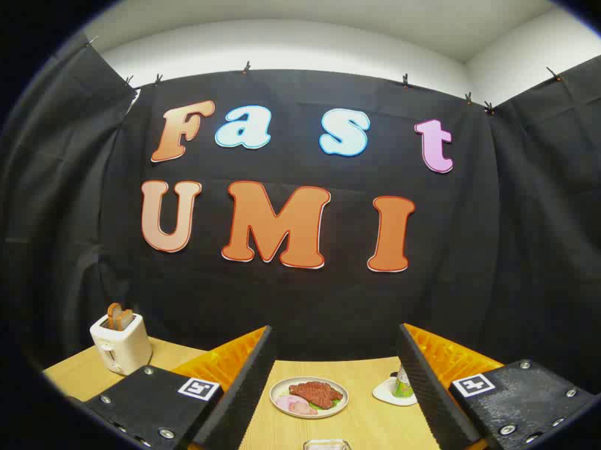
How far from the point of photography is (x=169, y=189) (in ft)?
2.91

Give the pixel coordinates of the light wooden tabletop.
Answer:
[375, 434]

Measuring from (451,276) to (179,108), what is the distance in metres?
1.48

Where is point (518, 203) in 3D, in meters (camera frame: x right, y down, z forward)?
(0.925, -0.113, 0.738)

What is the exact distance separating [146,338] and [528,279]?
143.2 centimetres

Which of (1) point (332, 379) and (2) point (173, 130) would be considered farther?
(2) point (173, 130)

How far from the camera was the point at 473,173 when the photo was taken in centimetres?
85.8

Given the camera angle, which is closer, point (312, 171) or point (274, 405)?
point (274, 405)

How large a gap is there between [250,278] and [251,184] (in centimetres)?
38.8

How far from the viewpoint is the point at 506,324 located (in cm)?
67.4

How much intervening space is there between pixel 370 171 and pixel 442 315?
2.415ft

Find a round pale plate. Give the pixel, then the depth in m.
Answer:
(309, 396), 0.470 m

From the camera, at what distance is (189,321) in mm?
841

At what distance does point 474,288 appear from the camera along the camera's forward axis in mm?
813

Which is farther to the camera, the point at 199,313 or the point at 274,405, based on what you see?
the point at 199,313

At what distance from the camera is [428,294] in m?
0.82

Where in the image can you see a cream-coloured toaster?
(121, 343)

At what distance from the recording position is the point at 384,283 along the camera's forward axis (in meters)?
0.83

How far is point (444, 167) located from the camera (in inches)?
34.08

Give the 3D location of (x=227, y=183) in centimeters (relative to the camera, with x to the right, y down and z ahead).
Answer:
(-27.8, -17.6, 87.8)
